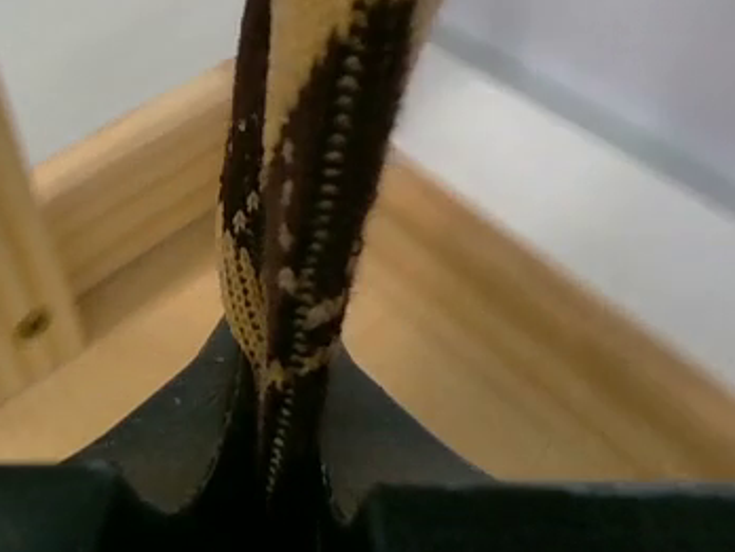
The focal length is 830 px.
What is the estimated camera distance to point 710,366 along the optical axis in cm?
27.4

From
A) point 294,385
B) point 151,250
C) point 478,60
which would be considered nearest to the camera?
point 294,385

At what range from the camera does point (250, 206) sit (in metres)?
0.104

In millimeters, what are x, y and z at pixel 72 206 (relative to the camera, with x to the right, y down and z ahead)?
(-86, -20, 235)

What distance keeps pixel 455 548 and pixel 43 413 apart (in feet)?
0.751

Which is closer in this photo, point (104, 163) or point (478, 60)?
point (104, 163)

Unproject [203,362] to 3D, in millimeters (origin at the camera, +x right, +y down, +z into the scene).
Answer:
(-22, 12, 113)

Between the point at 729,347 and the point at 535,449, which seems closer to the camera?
the point at 535,449

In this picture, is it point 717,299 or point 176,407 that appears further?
point 717,299

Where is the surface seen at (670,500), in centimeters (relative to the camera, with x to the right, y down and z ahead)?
(1.2, 0.9, 3.6)

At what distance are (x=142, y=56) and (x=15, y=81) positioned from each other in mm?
55

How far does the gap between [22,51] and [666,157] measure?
0.278 m

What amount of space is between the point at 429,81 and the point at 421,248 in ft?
0.428

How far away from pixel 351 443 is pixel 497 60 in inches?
12.27

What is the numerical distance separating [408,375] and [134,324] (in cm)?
8.7

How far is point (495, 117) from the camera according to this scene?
1.114 feet

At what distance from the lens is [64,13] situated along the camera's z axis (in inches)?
14.38

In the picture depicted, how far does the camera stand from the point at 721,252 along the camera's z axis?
0.304 metres

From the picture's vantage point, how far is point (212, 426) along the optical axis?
0.293 feet

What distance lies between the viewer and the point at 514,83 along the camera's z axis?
0.361 m

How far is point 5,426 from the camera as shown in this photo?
235mm

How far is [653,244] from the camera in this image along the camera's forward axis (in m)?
0.304

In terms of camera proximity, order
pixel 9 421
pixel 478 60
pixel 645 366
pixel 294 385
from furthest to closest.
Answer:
1. pixel 478 60
2. pixel 9 421
3. pixel 645 366
4. pixel 294 385
